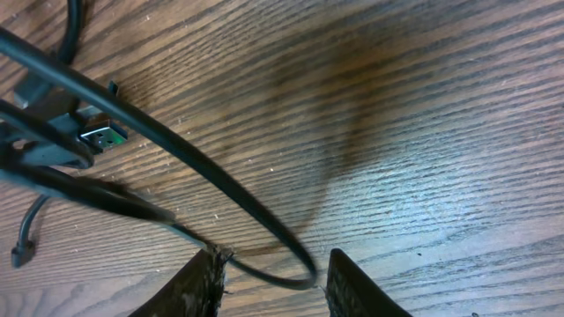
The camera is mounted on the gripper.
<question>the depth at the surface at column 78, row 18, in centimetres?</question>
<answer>Around 11.6 cm.</answer>
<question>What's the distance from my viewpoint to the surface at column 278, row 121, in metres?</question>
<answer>Around 0.113 m.</answer>
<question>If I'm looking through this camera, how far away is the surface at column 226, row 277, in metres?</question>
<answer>Around 0.162 m.</answer>
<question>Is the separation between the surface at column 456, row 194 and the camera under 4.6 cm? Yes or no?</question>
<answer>No.</answer>
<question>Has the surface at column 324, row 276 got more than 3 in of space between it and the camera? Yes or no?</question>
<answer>Yes.</answer>
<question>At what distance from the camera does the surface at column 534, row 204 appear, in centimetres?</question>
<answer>Around 10.0 cm.</answer>
